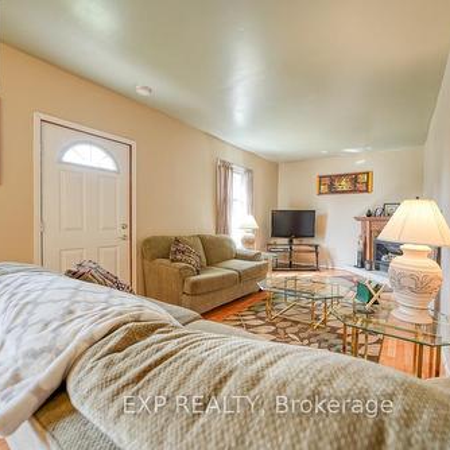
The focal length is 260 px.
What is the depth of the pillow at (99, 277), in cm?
149.2
